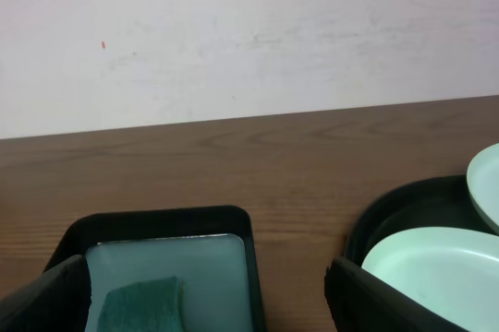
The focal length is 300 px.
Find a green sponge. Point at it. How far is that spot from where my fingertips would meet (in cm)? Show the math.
Where the fingertips would meet: at (206, 274), depth: about 9.5 cm
Green sponge: at (141, 304), depth: about 24.4 cm
Ahead = object depth - fingertip depth = 24.4 - 9.5 = 14.9 cm
Right of the fingertips: about -5.5 cm
Down from the fingertips: about 7.8 cm
Straight-line distance = sqrt(ahead^2 + right^2 + down^2) = sqrt(14.9^2 + (-5.5)^2 + 7.8^2) = 17.7 cm
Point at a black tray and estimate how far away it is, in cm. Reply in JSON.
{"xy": [431, 202], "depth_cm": 34.0}
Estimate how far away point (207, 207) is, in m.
0.332
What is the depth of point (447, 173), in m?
0.389
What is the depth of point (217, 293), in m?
0.272
